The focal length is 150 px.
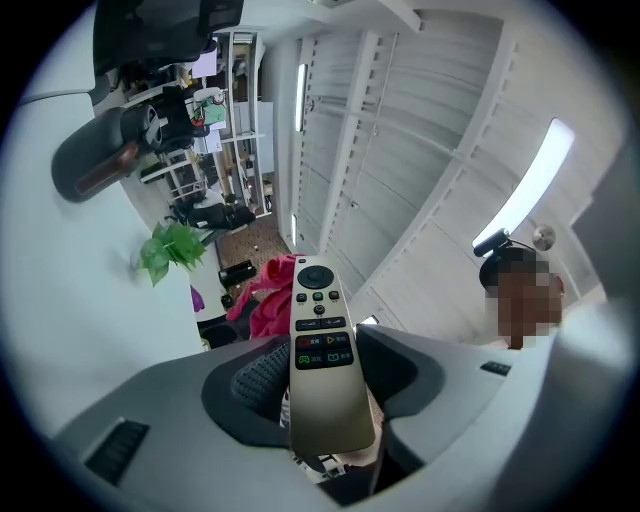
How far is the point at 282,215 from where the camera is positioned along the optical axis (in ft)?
15.912

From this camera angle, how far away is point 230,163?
7.933 ft

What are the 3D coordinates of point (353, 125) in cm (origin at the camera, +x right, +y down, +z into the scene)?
(44.4, -183.3, 173.8)

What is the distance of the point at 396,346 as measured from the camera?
6.1 centimetres

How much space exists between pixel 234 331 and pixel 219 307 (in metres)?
2.669

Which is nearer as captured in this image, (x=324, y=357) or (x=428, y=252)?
(x=324, y=357)

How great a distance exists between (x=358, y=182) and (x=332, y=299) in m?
2.584

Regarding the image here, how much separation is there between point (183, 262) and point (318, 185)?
10.904ft

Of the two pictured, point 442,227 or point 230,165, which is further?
point 230,165

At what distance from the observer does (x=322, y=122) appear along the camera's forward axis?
2.274 metres

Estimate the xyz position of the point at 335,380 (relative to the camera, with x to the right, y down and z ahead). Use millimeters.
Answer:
(8, 73, 71)

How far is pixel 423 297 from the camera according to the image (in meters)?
1.927

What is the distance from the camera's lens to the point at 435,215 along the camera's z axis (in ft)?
4.819

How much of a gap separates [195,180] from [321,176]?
8.484 ft

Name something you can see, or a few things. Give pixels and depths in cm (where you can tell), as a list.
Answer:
- pink cloth (274,311)
- remote (320,350): 8.4 cm

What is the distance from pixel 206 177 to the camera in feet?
7.727

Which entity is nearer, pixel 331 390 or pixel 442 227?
pixel 331 390

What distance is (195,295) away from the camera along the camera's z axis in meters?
0.695
